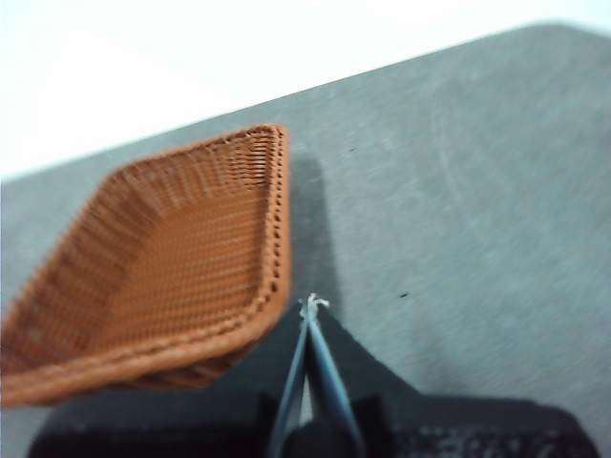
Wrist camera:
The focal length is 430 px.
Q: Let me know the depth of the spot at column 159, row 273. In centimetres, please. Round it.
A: approximately 37 centimetres
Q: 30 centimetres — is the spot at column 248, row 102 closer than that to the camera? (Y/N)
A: N
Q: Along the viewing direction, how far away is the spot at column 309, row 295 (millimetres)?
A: approximately 310 millimetres
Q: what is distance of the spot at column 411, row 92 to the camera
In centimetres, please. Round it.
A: approximately 59 centimetres
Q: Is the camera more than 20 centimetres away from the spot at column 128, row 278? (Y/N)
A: Y
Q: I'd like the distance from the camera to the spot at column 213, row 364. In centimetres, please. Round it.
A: approximately 24 centimetres
